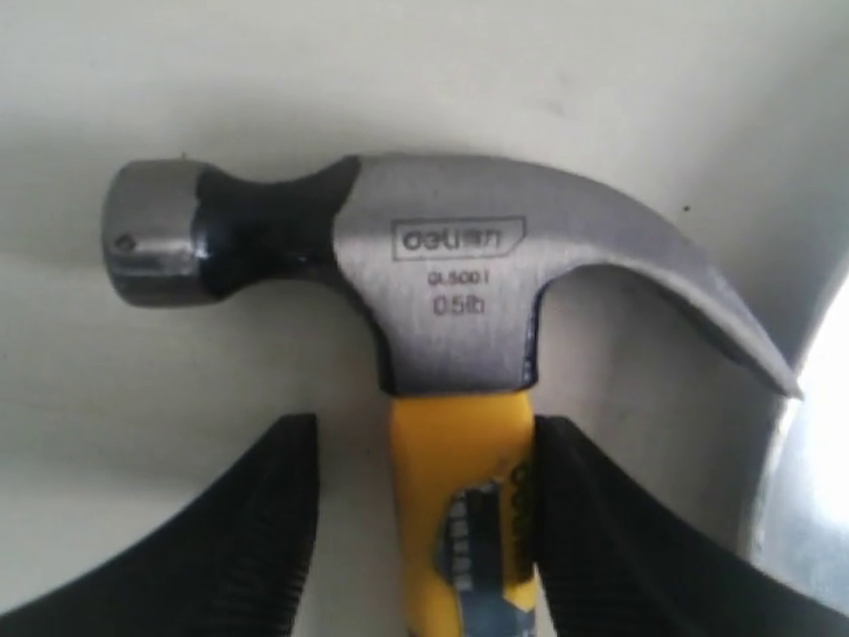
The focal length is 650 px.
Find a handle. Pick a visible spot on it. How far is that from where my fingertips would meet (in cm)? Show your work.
Where the fingertips would meet: pixel (431, 463), depth ≈ 12.0 cm
Handle: pixel (460, 447), depth ≈ 10.8 cm
Forward = object depth − fingertip depth = 10.8 − 12.0 = -1.2 cm
Right of the fingertips ≈ 0.5 cm
Down from the fingertips ≈ -0.6 cm
Distance = √(forward² + right² + down²) = √((-1.2)² + 0.5² + (-0.6)²) = 1.4 cm
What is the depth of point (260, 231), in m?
0.101
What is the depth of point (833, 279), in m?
0.112
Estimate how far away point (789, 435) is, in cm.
12.4
